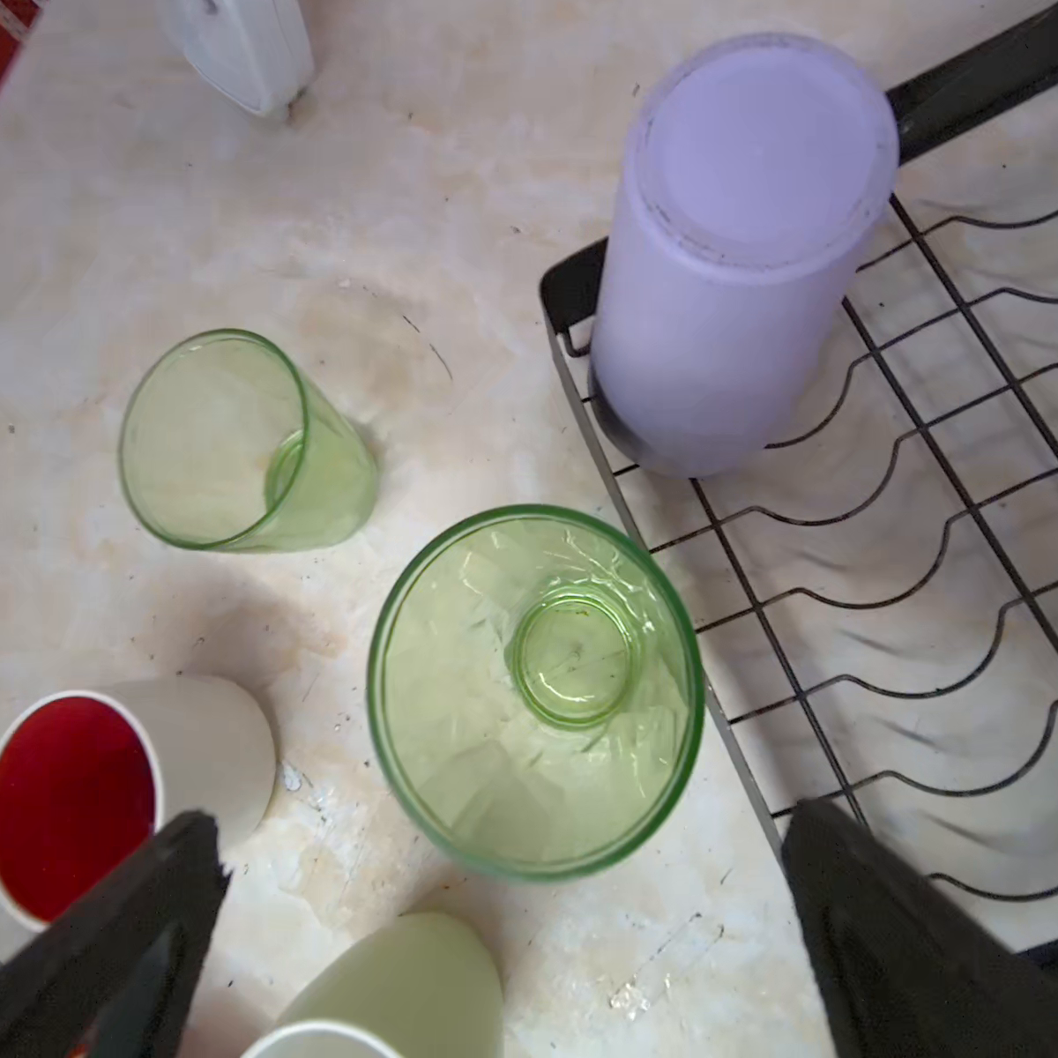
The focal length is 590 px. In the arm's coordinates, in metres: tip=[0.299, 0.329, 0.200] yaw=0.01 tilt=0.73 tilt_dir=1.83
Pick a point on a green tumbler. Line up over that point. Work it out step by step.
Green tumbler: at (535, 696)
Where the gripper would land: (586, 736)
Error right in the image ≈ -0.023 m
Error up in the image ≈ 0.016 m
Image right, in the arm's axes = (cos(yaw), sin(yaw)) = (cos(0.01), sin(0.01)) = (1.000, 0.010)
Image up, in the arm's axes = (-sin(yaw), cos(yaw)) = (-0.010, 1.000)
Move = error right × image right + error up × image up = -0.023 × (1.000, 0.010) + 0.016 × (-0.010, 1.000) = (-0.023, 0.016) m
Target = tip + move = (0.299, 0.329) + (-0.023, 0.016) = (0.276, 0.345) m
Length of the move = √((-0.023)² + 0.016²) = 0.028 m
Lined up before the move (within 0.02 m)? 0.028 ≥ 0.02, so no
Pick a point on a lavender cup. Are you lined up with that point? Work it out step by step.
Lavender cup: at (737, 257)
Where the gripper would land: (586, 736)
Error right in the image ≈ 0.050 m
Error up in the image ≈ 0.111 m
Image right, in the arm's axes = (cos(yaw), sin(yaw)) = (cos(0.01), sin(0.01)) = (1.000, 0.010)
Image up, in the arm's axes = (-sin(yaw), cos(yaw)) = (-0.010, 1.000)
Move = error right × image right + error up × image up = 0.050 × (1.000, 0.010) + 0.111 × (-0.010, 1.000) = (0.049, 0.112) m
Target = tip + move = (0.299, 0.329) + (0.049, 0.112) = (0.348, 0.441) m
Length of the move = √(0.049² + 0.112²) = 0.122 m
Lined up (within 0.02 m)? 0.122 ≥ 0.02, so no
